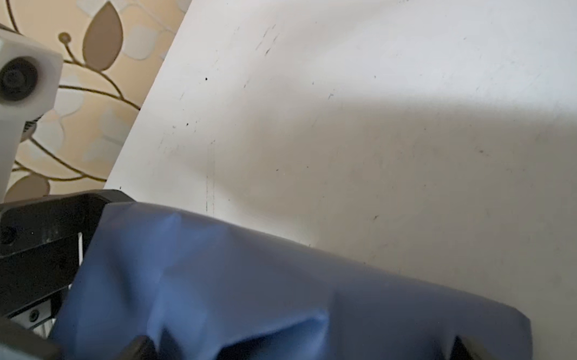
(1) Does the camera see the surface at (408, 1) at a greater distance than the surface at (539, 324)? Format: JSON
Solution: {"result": true}
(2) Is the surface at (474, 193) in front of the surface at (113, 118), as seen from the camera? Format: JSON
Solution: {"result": true}
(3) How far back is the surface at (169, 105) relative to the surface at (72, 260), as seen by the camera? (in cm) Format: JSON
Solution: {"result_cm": 32.0}
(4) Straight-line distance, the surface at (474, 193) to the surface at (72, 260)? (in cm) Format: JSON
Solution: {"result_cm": 22.0}
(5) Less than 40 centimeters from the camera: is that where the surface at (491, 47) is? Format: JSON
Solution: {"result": true}
